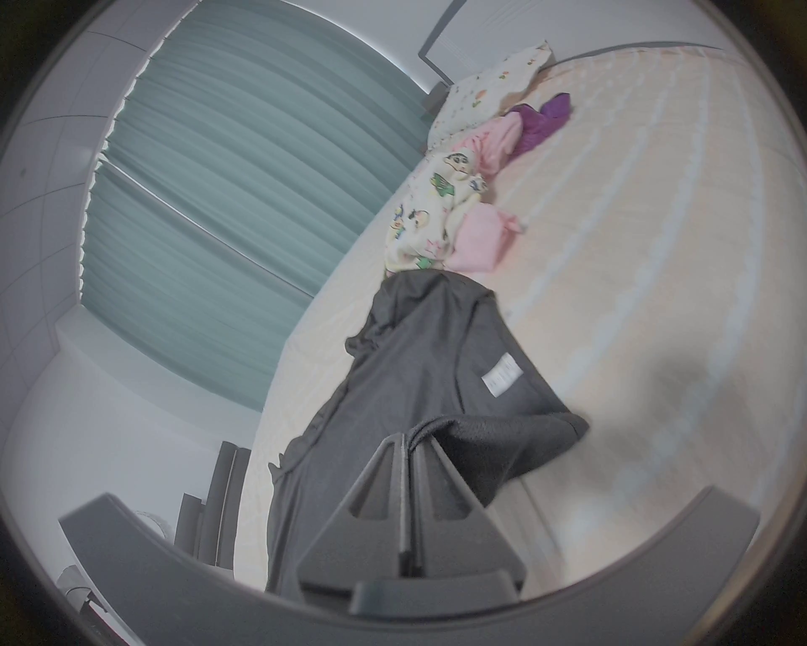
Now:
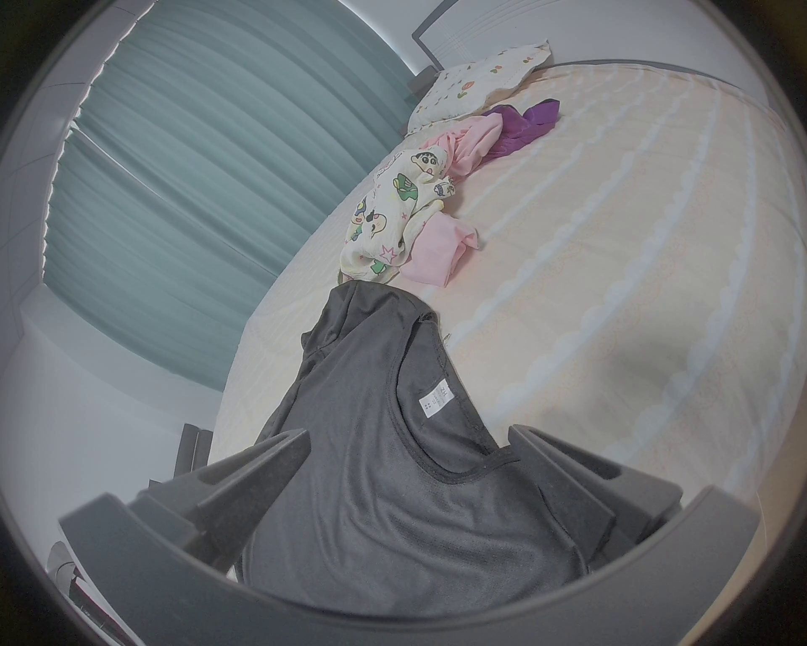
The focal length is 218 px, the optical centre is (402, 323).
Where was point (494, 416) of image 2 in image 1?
[567, 384]
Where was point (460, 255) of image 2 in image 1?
[504, 239]
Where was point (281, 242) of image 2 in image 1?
[315, 262]
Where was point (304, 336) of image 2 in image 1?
[349, 340]
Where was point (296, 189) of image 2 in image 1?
[326, 212]
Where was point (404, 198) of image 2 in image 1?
[442, 195]
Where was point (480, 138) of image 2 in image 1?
[503, 137]
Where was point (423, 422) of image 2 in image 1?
[489, 401]
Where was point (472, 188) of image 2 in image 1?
[503, 183]
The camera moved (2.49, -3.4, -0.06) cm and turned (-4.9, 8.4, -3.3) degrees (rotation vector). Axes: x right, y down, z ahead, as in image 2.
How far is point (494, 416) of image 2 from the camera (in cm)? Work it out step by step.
Match in image 1: (567, 384)
Lens distortion: too large to triangulate
Depth by eye ≈ 14.6 cm
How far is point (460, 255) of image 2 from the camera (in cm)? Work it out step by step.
Match in image 1: (504, 239)
Lens distortion: too large to triangulate
Depth by eye ≈ 23.9 cm
